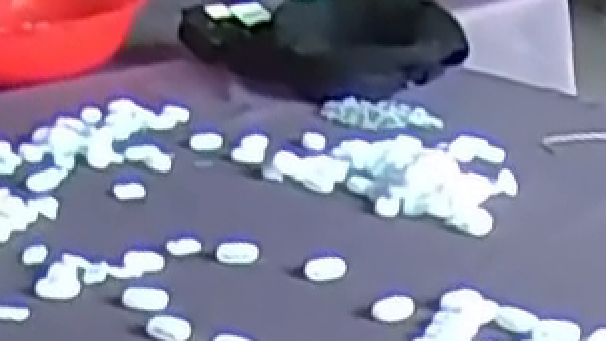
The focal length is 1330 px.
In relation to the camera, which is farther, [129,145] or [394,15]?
[394,15]

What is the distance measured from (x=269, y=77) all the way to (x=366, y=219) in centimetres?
28.8

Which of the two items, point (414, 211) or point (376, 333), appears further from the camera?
point (414, 211)

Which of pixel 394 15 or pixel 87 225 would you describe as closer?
pixel 87 225

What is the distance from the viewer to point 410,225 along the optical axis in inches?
31.41

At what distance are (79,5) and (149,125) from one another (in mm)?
280

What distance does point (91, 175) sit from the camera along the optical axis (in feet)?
2.87

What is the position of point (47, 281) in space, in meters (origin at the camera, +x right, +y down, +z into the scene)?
(-0.135, 0.059, 0.706)

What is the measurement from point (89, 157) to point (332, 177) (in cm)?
16.8

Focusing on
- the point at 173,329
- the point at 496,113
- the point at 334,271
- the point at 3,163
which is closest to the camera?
the point at 173,329

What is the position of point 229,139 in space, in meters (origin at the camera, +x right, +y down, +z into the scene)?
(-0.052, -0.022, 0.944)

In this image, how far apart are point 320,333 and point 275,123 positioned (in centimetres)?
33.8

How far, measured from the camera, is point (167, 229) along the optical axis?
783 mm

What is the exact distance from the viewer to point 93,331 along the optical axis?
0.65 meters

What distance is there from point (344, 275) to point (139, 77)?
0.42m

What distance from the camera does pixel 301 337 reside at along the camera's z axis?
646 mm

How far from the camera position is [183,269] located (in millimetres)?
723

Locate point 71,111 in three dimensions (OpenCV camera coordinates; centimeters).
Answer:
(-17.1, -4.4, 98.9)

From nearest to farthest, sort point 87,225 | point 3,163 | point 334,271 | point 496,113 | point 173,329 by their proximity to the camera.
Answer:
point 173,329
point 334,271
point 87,225
point 3,163
point 496,113

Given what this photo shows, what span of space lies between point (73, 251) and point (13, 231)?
60mm

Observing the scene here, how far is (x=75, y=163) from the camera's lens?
2.923 ft

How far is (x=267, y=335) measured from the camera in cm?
64.3

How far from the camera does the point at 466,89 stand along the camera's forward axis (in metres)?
1.13
